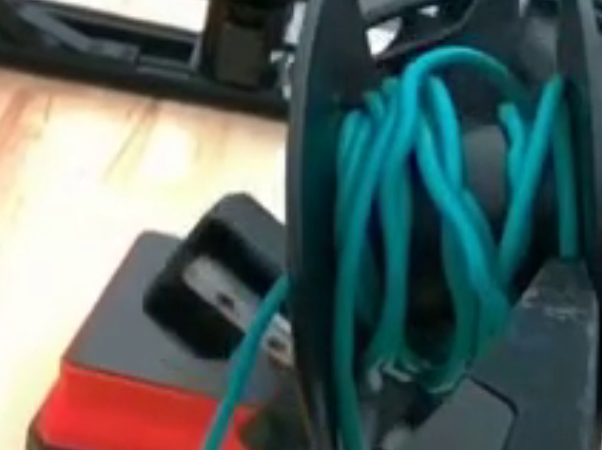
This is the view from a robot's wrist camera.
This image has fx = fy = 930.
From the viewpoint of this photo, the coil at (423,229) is 12 centimetres away.
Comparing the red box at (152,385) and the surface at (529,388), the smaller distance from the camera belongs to the surface at (529,388).
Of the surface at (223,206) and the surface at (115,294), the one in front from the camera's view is the surface at (223,206).
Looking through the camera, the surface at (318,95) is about 12 centimetres away.
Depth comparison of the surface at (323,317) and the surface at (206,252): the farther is the surface at (206,252).
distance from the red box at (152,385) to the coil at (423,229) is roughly 29 centimetres
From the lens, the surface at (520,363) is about 8 centimetres away.
